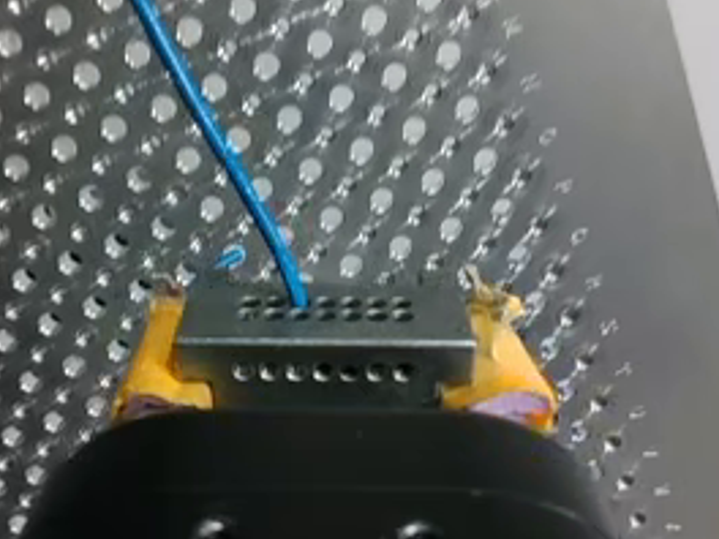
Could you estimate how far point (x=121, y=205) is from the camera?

Point (x=121, y=205) sits about 30.4 centimetres away.

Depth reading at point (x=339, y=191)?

30.1 centimetres.

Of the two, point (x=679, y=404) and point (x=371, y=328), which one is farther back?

Point (x=679, y=404) is further.

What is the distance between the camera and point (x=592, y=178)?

Approximately 30.0 centimetres.

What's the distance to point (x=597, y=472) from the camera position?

Somewhere near 34.2 centimetres.

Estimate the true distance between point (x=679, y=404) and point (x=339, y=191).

16.1 centimetres or so.

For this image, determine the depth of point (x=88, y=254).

The depth is 30.9 centimetres.

